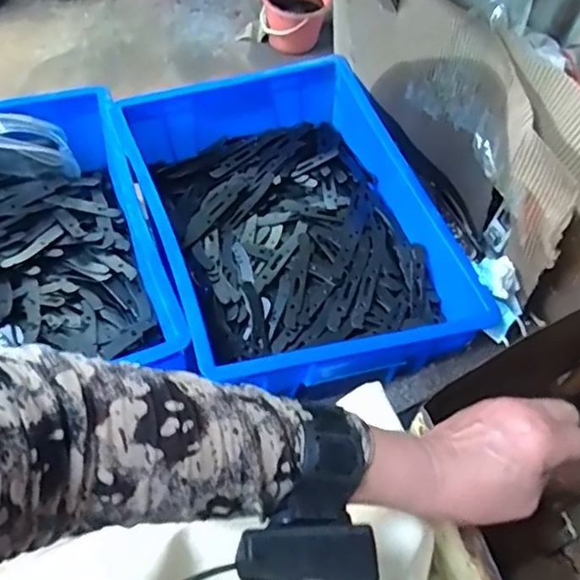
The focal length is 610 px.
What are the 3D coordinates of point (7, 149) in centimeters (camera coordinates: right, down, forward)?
(-32.8, -16.3, 70.5)

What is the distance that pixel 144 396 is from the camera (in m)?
0.279

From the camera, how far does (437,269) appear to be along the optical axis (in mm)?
668

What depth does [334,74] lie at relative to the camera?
2.593 ft

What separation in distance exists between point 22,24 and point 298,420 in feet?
7.014

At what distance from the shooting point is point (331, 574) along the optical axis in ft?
1.044

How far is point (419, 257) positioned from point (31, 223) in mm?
449

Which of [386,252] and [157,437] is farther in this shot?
[386,252]

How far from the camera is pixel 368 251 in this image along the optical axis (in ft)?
2.305

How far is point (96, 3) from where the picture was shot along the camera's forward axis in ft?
6.687

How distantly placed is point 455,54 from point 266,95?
285mm

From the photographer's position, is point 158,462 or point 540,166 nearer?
point 158,462

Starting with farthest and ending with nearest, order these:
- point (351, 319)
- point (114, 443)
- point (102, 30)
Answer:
point (102, 30) > point (351, 319) > point (114, 443)

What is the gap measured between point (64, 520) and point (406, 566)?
0.222 m

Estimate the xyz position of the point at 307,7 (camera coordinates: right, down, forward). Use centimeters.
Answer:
(5.5, -89.7, 190.9)

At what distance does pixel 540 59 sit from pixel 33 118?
1.840 ft

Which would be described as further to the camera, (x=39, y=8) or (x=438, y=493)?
(x=39, y=8)

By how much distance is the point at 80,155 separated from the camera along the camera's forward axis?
79.2 centimetres

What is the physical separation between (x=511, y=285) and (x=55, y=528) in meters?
0.491

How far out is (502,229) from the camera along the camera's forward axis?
64.6 centimetres

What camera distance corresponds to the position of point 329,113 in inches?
33.60

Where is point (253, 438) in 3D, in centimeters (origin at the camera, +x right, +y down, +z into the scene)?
(-1.8, 7.4, 30.4)

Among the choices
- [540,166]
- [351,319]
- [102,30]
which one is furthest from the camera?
[102,30]
